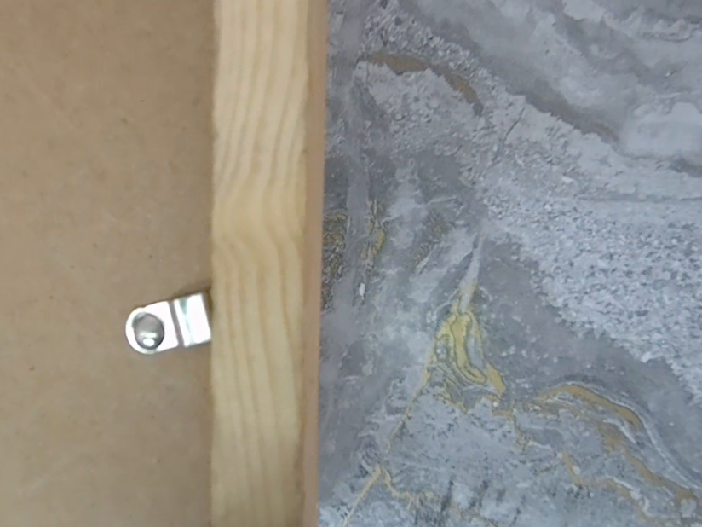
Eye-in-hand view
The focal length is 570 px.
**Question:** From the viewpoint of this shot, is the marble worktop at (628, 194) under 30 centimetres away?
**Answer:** Yes

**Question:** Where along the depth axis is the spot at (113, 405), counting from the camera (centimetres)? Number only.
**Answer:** 10.8

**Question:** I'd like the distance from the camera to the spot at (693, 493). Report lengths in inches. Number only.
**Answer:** 8.0

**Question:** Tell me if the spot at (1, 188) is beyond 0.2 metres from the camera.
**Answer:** No

